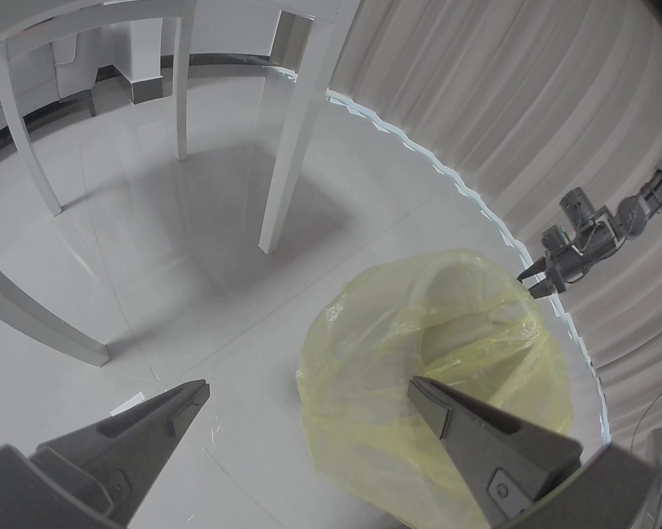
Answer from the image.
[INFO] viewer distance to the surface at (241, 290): 34 centimetres
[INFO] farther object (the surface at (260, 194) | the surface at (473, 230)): the surface at (473, 230)
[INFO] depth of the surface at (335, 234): 50 centimetres
